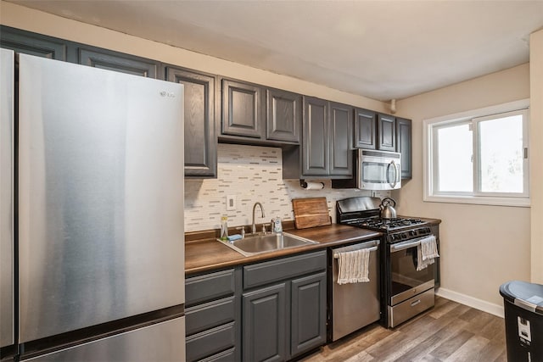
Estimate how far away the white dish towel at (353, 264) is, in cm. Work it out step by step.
Edge pixels: (353, 250), (353, 283)
Physical span: about 26.6 cm
Span in pixels = 283 - 250 = 33 px
Focal length: about 260 px
Distance from the camera = focal length * physical span / span in pixels = 260 * 26.6 / 33 = 209.6 cm
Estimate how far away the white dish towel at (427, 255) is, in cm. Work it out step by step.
Edge pixels: (433, 235), (416, 270)
Physical span: about 39.3 cm
Span in pixels = sqrt((433 - 416)^2 + (270 - 235)^2) = 39 px
Distance from the camera = focal length * physical span / span in pixels = 260 * 39.3 / 39 = 262.0 cm
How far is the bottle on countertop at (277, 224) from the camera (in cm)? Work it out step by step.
Edge pixels: (276, 216), (278, 233)
Physical span: about 14.6 cm
Span in pixels = sqrt((278 - 276)^2 + (233 - 216)^2) = 17 px
Distance from the camera = focal length * physical span / span in pixels = 260 * 14.6 / 17 = 223.3 cm
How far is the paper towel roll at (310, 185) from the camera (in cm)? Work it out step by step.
Edge pixels: (299, 184), (324, 187)
Physical span: about 25.0 cm
Span in pixels = sqrt((324 - 299)^2 + (187 - 184)^2) = 25 px
Distance from the camera = focal length * physical span / span in pixels = 260 * 25.0 / 25 = 260.0 cm
